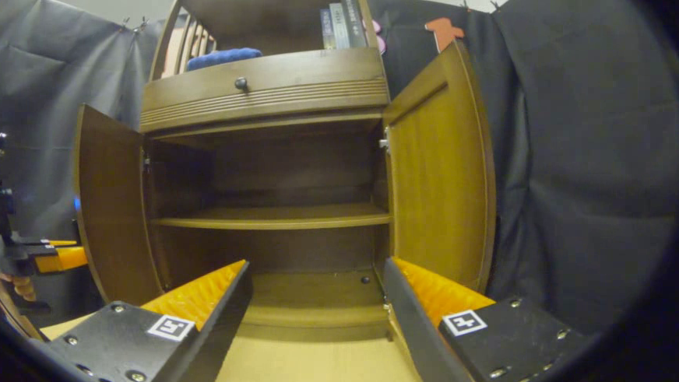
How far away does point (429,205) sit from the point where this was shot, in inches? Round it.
12 in.
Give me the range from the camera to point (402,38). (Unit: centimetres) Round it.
83 cm.
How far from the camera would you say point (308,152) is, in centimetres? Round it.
84 cm.
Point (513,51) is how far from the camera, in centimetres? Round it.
78 cm.
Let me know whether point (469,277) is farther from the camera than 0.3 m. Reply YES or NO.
NO.
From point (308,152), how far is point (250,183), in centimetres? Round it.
24 cm.
